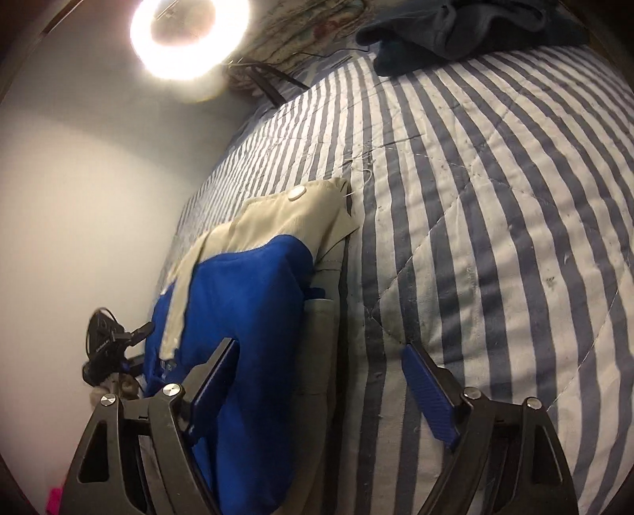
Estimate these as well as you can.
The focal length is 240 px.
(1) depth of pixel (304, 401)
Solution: 12 centimetres, roughly.
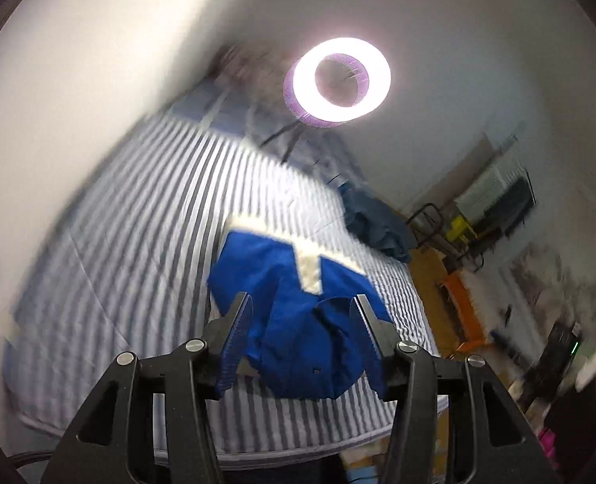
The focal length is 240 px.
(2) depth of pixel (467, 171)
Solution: 222 centimetres, roughly.
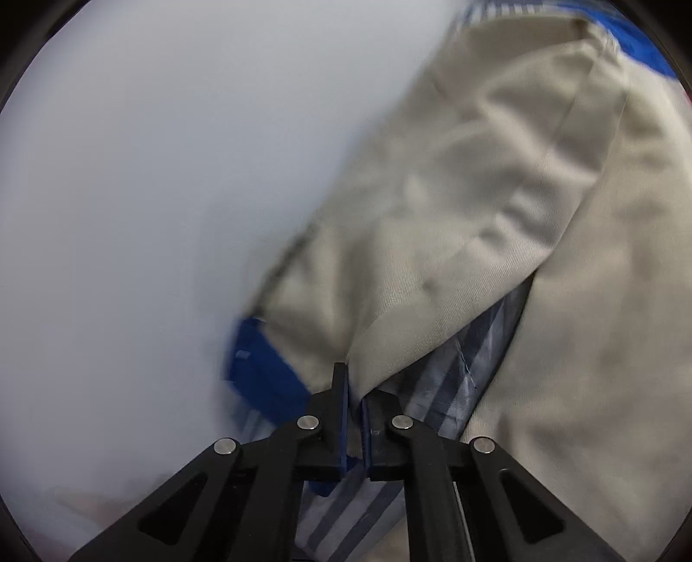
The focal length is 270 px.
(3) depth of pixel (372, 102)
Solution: 18 centimetres, roughly.
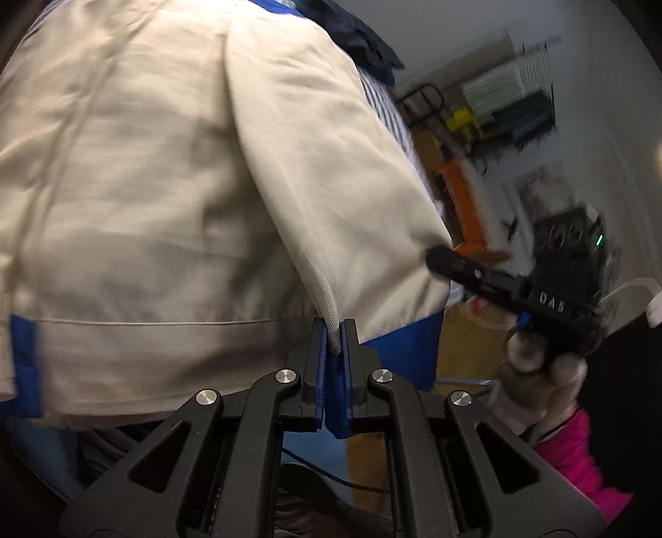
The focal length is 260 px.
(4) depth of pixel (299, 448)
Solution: 41 centimetres, roughly.
